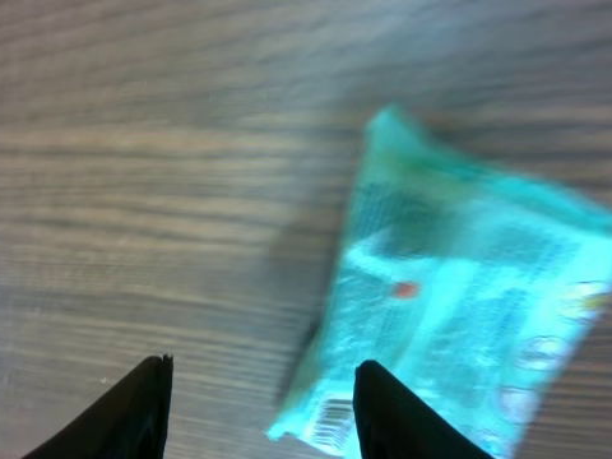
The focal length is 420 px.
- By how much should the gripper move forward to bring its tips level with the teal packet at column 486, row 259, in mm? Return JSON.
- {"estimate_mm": 44}
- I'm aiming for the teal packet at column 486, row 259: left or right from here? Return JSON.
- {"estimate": "right"}
